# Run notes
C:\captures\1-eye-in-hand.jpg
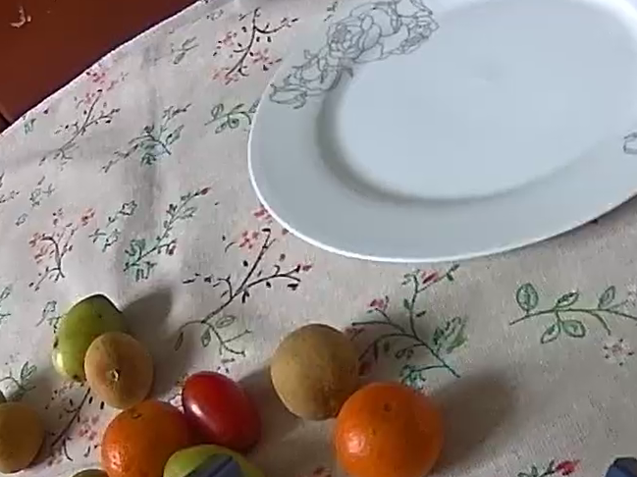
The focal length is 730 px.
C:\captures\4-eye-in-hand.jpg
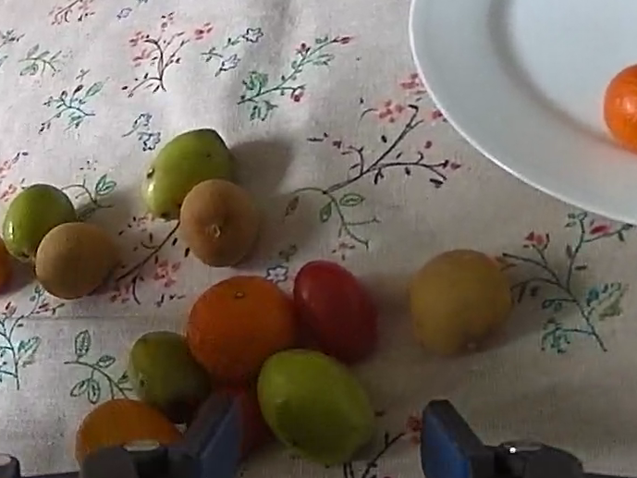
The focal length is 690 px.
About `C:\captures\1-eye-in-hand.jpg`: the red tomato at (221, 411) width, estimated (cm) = 2
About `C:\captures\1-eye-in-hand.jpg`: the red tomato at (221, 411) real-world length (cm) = 3
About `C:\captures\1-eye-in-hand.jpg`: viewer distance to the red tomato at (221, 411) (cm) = 23
